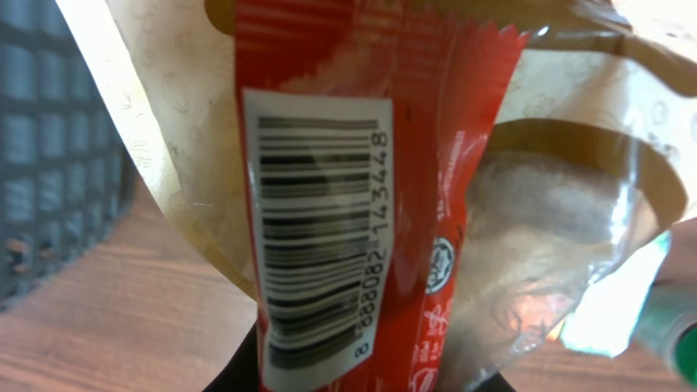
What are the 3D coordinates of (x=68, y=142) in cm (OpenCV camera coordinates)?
(-19.0, -3.7, 23.5)

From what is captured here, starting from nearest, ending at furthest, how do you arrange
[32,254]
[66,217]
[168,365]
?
[32,254] → [66,217] → [168,365]

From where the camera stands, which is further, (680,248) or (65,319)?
(65,319)

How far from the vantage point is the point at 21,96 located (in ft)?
0.637

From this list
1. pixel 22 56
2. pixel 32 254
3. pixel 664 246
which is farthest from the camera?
pixel 664 246

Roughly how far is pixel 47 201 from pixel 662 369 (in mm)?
582

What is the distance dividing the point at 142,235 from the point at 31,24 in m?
0.221

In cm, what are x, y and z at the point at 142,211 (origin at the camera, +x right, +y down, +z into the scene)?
(-20.9, 1.5, 35.4)

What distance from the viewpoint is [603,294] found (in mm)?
329

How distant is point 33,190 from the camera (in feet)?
0.713

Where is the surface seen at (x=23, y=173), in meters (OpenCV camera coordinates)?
(-0.193, -0.014, 0.207)

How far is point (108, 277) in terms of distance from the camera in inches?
14.76

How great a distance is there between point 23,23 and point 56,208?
11.8 cm

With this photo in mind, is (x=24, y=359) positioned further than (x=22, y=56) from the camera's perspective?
Yes

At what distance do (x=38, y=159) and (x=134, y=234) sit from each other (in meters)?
0.162

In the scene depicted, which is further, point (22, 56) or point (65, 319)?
point (65, 319)

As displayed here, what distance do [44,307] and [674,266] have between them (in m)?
0.663

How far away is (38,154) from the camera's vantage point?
0.213 metres

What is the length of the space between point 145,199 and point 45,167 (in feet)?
0.435

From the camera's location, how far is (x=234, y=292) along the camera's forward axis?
14.67 inches

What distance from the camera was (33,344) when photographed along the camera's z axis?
403mm

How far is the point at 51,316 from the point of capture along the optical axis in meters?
0.391

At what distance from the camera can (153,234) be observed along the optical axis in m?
0.361
